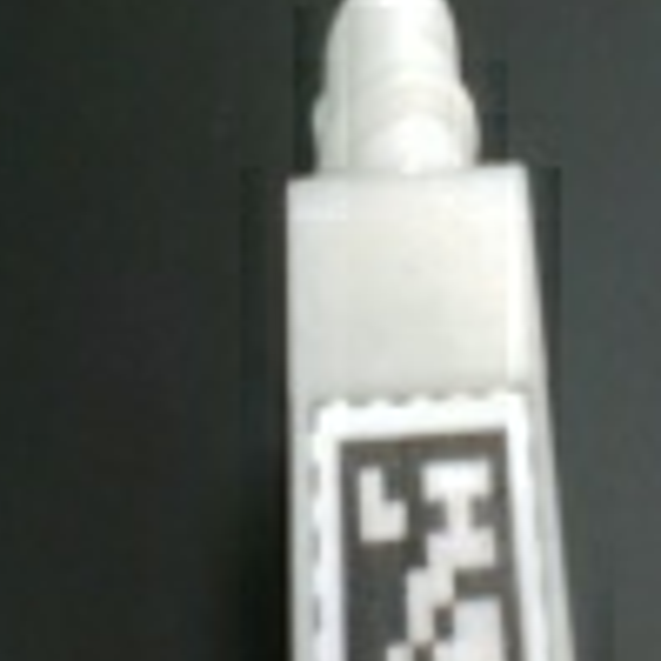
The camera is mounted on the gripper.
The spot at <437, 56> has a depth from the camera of 0.148 m.
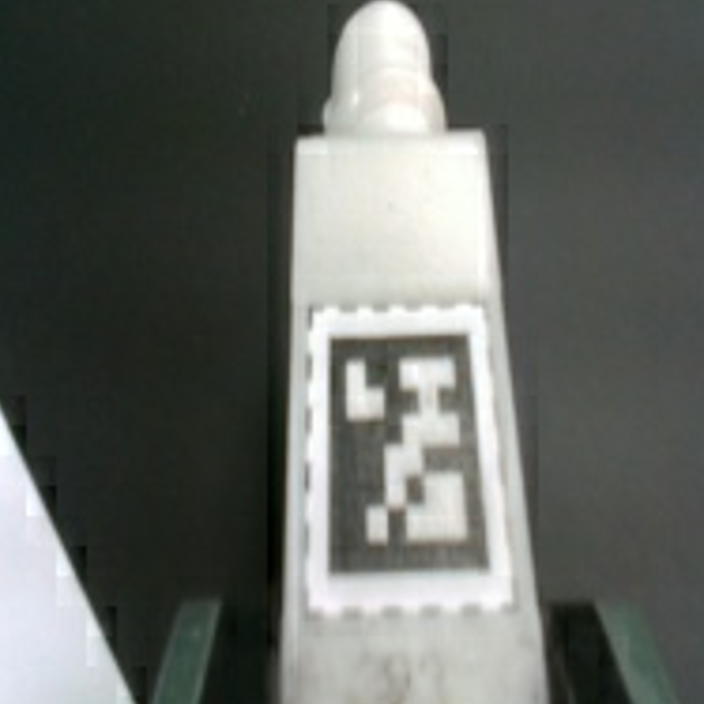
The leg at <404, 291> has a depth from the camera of 0.079 m.
